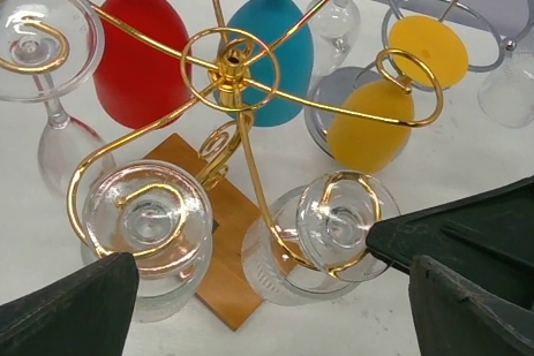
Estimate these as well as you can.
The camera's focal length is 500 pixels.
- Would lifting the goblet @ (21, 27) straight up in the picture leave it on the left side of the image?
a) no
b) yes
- b)
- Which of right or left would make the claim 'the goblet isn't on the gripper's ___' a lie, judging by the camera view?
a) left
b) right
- a)
